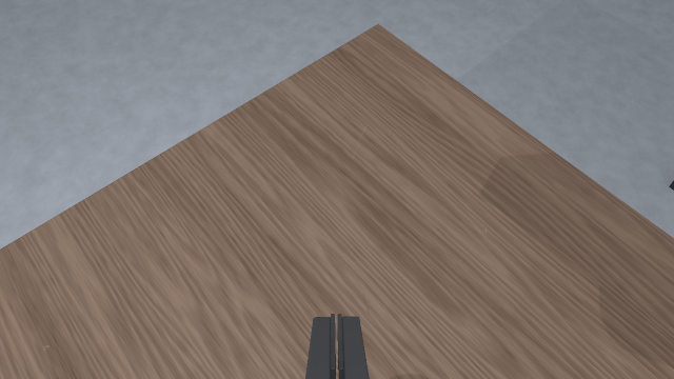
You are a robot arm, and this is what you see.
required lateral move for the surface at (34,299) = left
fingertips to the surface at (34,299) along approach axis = 0.05 m
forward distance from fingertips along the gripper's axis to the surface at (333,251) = 0.07 m
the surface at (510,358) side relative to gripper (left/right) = right
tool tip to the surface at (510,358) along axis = 0.03 m
